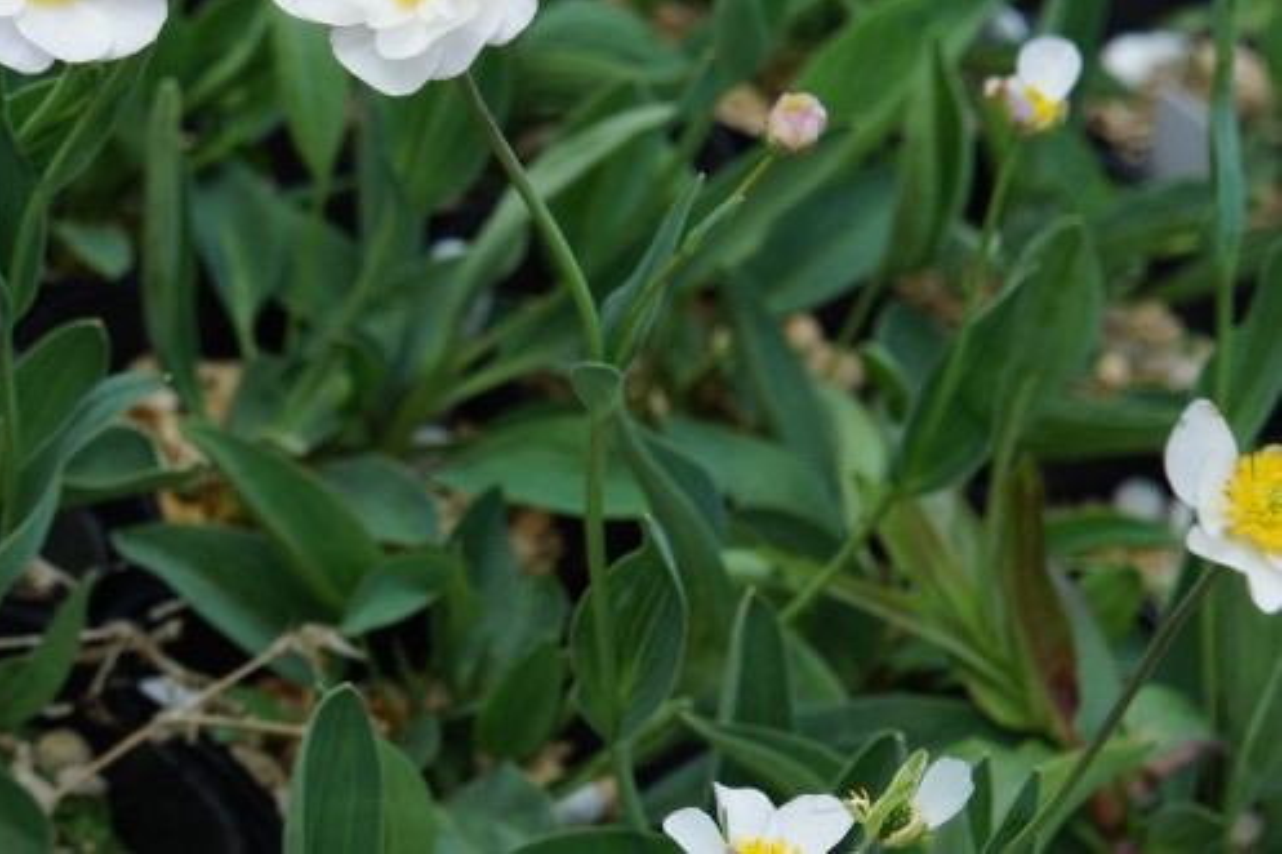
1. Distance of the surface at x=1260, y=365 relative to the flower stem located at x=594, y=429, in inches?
It's about 5.0 inches.
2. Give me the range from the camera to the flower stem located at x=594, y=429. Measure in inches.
Maybe 20.4 inches.
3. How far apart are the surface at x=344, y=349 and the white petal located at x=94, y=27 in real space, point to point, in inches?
~6.6 inches
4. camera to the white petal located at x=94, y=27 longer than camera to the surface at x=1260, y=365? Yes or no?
No
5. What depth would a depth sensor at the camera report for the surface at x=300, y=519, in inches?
Around 23.6 inches.
